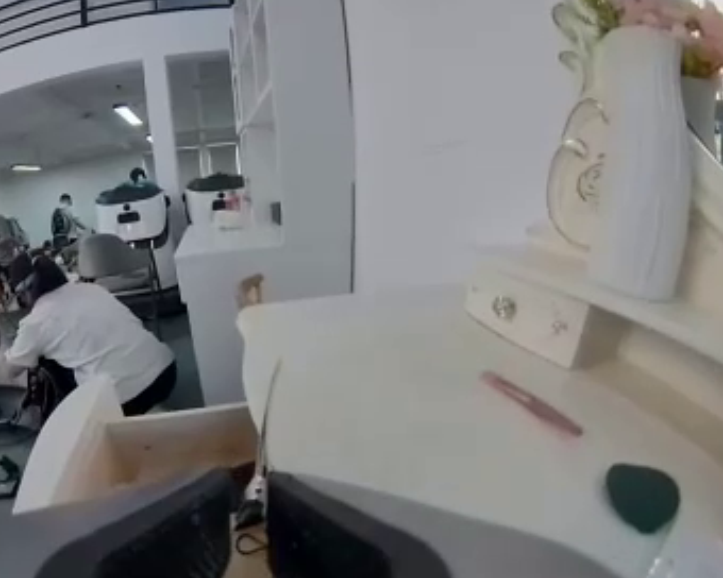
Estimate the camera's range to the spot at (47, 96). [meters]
around 2.04 meters
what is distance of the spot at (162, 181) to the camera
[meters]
around 2.53 meters
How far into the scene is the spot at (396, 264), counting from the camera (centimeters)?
around 88 centimeters
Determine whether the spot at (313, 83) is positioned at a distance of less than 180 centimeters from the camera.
yes
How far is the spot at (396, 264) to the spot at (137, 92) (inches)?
around 148 inches
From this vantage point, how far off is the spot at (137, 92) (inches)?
around 108 inches
